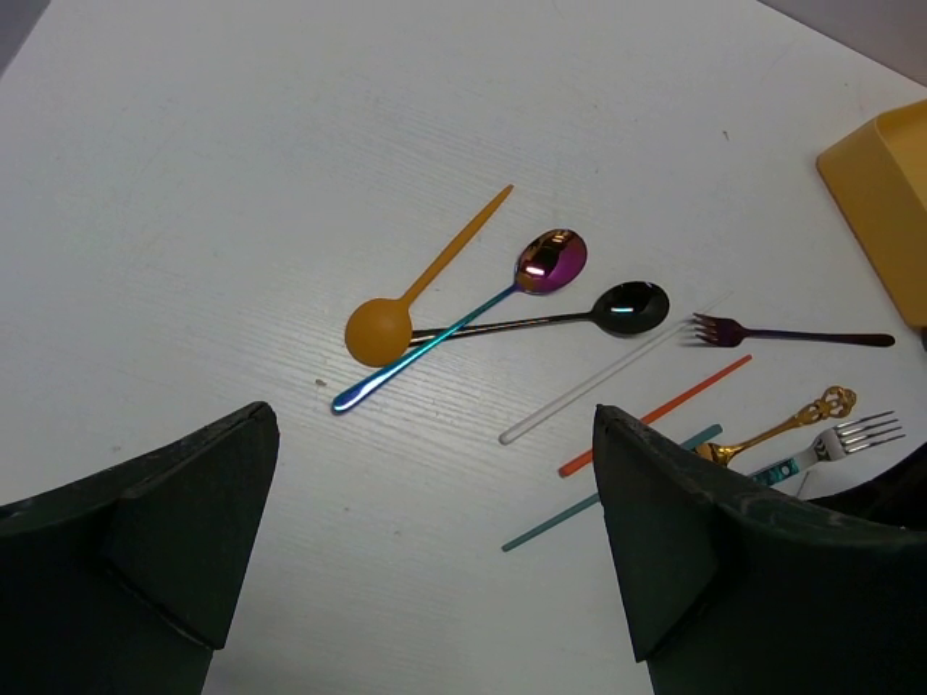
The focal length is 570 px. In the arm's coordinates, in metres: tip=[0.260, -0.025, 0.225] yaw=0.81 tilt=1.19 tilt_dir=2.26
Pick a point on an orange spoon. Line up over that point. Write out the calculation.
Orange spoon: pixel (378, 332)
Spot straight below the gripper: (346, 475)
Gap right in the image ≈ 0.014 m
Gap up in the image ≈ 0.089 m
Image right, in the arm's axes = (cos(yaw), sin(yaw)) = (cos(0.81), sin(0.81)) = (0.689, 0.724)
Image up, in the arm's axes = (-sin(yaw), cos(yaw)) = (-0.724, 0.689)
Move = gap right × image right + gap up × image up = 0.014 × (0.689, 0.724) + 0.089 × (-0.724, 0.689) = (-0.055, 0.071) m
Target = tip + move = (0.260, -0.025) + (-0.055, 0.071) = (0.205, 0.046) m
Distance to move = √((-0.055)² + 0.071²) = 0.090 m
Lined up before the move (within 0.02 m)? 0.090 ≥ 0.02, so no
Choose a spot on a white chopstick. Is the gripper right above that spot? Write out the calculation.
White chopstick: pixel (561, 401)
Spot straight below the gripper: (346, 475)
Gap right in the image ≈ 0.144 m
Gap up in the image ≈ 0.053 m
Image right, in the arm's axes = (cos(yaw), sin(yaw)) = (cos(0.81), sin(0.81)) = (0.689, 0.724)
Image up, in the arm's axes = (-sin(yaw), cos(yaw)) = (-0.724, 0.689)
Move = gap right × image right + gap up × image up = 0.144 × (0.689, 0.724) + 0.053 × (-0.724, 0.689) = (0.061, 0.141) m
Target = tip + move = (0.260, -0.025) + (0.061, 0.141) = (0.321, 0.116) m
Distance to move = √(0.061² + 0.141²) = 0.154 m
Lined up (within 0.02 m)? 0.154 ≥ 0.02, so no
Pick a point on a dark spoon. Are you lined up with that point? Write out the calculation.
Dark spoon: pixel (632, 307)
Spot straight below the gripper: (346, 475)
Gap right in the image ≈ 0.192 m
Gap up in the image ≈ 0.119 m
Image right, in the arm's axes = (cos(yaw), sin(yaw)) = (cos(0.81), sin(0.81)) = (0.689, 0.724)
Image up, in the arm's axes = (-sin(yaw), cos(yaw)) = (-0.724, 0.689)
Move = gap right × image right + gap up × image up = 0.192 × (0.689, 0.724) + 0.119 × (-0.724, 0.689) = (0.046, 0.221) m
Target = tip + move = (0.260, -0.025) + (0.046, 0.221) = (0.306, 0.196) m
Distance to move = √(0.046² + 0.221²) = 0.226 m
Lined up (within 0.02 m)? 0.226 ≥ 0.02, so no
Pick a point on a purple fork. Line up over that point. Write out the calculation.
Purple fork: pixel (719, 332)
Spot straight below the gripper: (346, 475)
Gap right in the image ≈ 0.278 m
Gap up in the image ≈ 0.114 m
Image right, in the arm's axes = (cos(yaw), sin(yaw)) = (cos(0.81), sin(0.81)) = (0.689, 0.724)
Image up, in the arm's axes = (-sin(yaw), cos(yaw)) = (-0.724, 0.689)
Move = gap right × image right + gap up × image up = 0.278 × (0.689, 0.724) + 0.114 × (-0.724, 0.689) = (0.109, 0.280) m
Target = tip + move = (0.260, -0.025) + (0.109, 0.280) = (0.369, 0.255) m
Distance to move = √(0.109² + 0.280²) = 0.300 m
Lined up before the move (within 0.02 m)? 0.300 ≥ 0.02, so no
